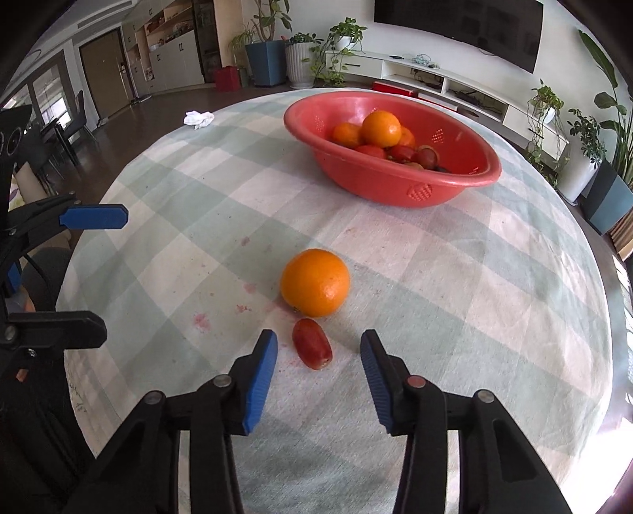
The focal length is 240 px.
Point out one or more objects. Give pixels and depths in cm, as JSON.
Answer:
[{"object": "red basket", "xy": [415, 194], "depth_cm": 15.4}, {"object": "small red oblong fruit", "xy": [311, 349], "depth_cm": 11.6}, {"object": "crumpled white tissue", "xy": [199, 118], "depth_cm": 28.4}]

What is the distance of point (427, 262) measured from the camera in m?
0.160

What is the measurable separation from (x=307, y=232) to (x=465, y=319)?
0.127 meters

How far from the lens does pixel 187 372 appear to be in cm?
12.0

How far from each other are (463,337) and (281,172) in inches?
8.15

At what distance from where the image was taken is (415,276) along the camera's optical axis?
15.3cm

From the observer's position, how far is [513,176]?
23.9cm

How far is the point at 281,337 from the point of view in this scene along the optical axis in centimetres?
13.4

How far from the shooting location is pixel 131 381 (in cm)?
11.0

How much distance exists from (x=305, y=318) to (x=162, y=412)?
86mm

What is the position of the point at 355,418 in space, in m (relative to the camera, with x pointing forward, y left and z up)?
(0.108, -0.020, -0.074)

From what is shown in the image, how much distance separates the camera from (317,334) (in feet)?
0.397

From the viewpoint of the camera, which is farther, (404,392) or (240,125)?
(240,125)

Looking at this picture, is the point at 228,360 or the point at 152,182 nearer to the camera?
the point at 228,360

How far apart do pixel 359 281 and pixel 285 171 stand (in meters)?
0.137

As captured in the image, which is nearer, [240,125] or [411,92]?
[240,125]

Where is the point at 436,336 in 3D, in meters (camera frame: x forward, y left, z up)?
(0.131, -0.072, -0.037)

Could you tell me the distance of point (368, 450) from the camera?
9.8cm
